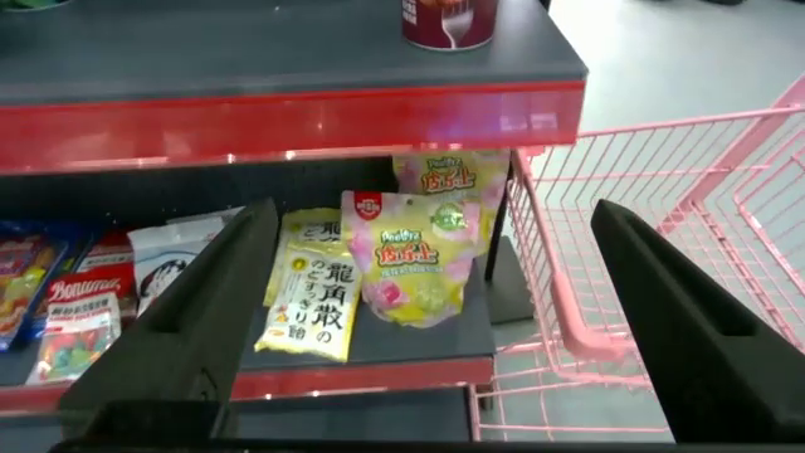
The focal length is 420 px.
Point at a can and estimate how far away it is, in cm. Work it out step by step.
Location: (448, 25)
Edge pixels: (403, 25), (493, 25)
Size in pixels = 493 - 403 = 90 px
Actual size ≈ 5.9 cm
Depth = focal length × actual size / size in pixels = 420 × 5.9 / 90 = 27.5 cm
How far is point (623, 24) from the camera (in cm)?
266.0
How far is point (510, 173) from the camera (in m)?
0.610
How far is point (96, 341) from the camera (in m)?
0.582
